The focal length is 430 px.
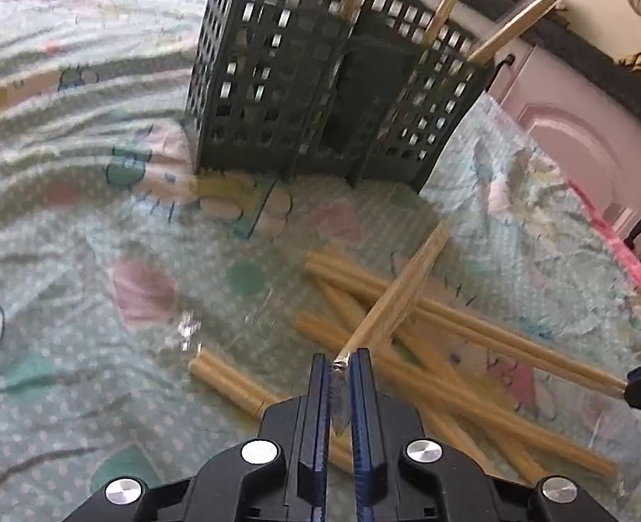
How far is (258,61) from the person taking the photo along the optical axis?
20.4 centimetres

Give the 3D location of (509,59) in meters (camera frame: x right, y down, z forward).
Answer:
(0.347, -0.375, 0.689)

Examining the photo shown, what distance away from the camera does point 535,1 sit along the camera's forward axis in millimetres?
214

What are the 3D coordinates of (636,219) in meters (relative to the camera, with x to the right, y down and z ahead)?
(0.454, -0.062, 0.504)

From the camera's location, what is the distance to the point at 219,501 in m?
0.06

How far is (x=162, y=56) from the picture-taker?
322 millimetres

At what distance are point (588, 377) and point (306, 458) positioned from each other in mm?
178

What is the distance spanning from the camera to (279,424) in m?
0.09

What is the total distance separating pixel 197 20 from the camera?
0.43 m

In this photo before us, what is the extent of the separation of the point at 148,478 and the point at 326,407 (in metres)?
0.07

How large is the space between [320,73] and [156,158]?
104 millimetres

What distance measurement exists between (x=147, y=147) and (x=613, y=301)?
0.38 metres

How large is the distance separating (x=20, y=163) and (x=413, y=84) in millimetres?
234

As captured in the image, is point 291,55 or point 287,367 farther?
point 291,55

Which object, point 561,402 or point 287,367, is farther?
point 561,402

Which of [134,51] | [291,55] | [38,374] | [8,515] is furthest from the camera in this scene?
[134,51]

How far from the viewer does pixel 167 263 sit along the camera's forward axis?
0.607ft

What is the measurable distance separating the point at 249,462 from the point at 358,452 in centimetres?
2.2

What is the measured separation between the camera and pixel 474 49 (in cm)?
24.6

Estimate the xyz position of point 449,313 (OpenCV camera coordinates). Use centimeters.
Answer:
(6.3, 2.6, 20.5)

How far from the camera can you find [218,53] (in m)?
0.19

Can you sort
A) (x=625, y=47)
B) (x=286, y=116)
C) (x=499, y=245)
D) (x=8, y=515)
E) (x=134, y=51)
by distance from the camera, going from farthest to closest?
(x=625, y=47), (x=134, y=51), (x=499, y=245), (x=286, y=116), (x=8, y=515)

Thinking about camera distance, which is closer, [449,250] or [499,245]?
[449,250]
